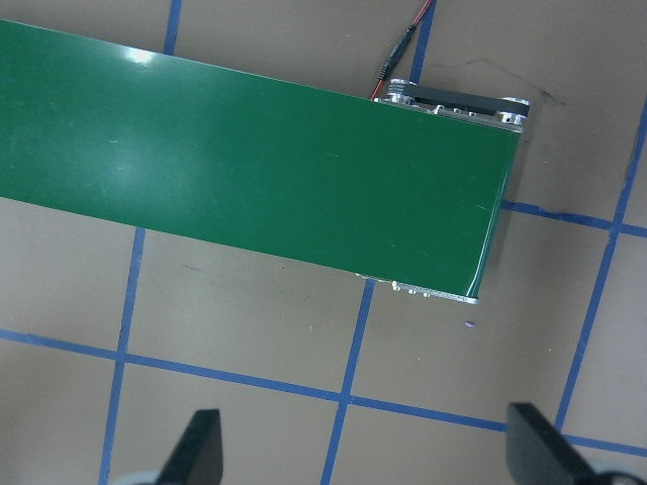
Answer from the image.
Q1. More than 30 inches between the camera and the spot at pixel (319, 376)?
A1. no

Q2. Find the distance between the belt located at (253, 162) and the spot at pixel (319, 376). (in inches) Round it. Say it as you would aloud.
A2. ten inches

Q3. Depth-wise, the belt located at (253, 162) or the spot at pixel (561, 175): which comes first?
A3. the belt located at (253, 162)

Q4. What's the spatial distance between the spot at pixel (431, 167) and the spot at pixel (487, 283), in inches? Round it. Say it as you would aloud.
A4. six inches

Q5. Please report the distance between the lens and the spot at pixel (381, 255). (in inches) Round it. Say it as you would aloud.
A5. sixteen inches

